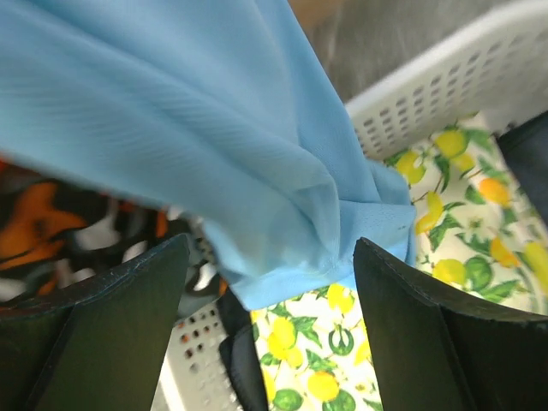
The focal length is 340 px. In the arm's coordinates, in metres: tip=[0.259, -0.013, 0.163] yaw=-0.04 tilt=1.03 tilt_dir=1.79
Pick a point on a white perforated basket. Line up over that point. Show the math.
White perforated basket: pixel (490, 68)
Going straight down, the gripper lands at: (308, 244)
Error right in the picture ≈ 0.105 m
Error up in the picture ≈ 0.108 m
Picture right, in the arm's axes = (cos(yaw), sin(yaw)) = (cos(-0.04), sin(-0.04)) = (0.999, -0.040)
Picture up, in the arm's axes = (-sin(yaw), cos(yaw)) = (0.040, 0.999)
Move = error right × picture right + error up × picture up = 0.105 × (0.999, -0.040) + 0.108 × (0.040, 0.999) = (0.109, 0.104) m
Goal = tip + move = (0.259, -0.013) + (0.109, 0.104) = (0.368, 0.091) m
Distance to move = √(0.109² + 0.104²) = 0.151 m
Already lined up (within 0.02 m)? 0.151 ≥ 0.02, so no
